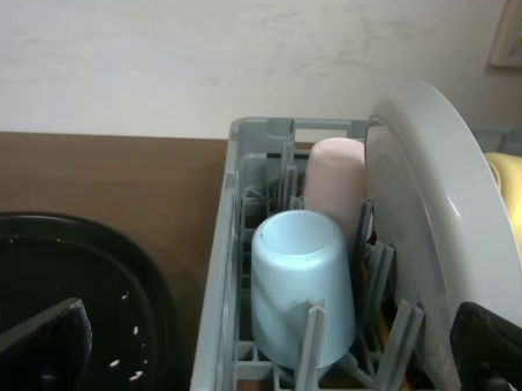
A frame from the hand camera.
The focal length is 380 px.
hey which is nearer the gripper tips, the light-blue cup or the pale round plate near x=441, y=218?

The pale round plate.

